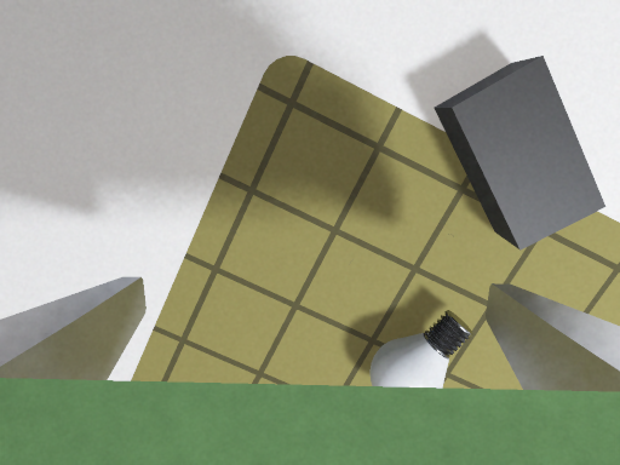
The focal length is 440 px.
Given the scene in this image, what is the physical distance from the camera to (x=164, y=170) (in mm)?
178

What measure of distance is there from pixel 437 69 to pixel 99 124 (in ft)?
0.430

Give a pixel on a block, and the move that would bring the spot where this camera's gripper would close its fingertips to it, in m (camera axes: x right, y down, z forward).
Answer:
[521, 153], offset (0.069, -0.047, 0.010)

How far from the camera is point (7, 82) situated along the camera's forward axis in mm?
170

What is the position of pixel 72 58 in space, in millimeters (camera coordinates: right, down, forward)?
(-89, -65, 167)

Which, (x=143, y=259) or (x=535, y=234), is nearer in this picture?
(x=535, y=234)

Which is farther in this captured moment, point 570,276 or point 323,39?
point 570,276

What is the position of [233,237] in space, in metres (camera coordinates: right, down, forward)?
(-0.032, 0.002, 0.185)

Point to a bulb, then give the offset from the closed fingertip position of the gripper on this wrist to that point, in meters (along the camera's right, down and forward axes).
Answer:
[419,355], offset (0.041, 0.028, 0.034)

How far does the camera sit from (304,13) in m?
0.162

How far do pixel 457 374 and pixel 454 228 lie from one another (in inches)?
2.71

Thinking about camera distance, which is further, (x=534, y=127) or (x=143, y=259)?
(x=143, y=259)

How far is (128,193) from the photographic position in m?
0.181

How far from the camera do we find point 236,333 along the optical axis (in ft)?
0.646

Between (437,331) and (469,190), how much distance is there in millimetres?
57

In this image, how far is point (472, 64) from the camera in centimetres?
16.5

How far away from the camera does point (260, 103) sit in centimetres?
17.0

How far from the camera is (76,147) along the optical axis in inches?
6.94

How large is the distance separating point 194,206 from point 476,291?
12.4 cm
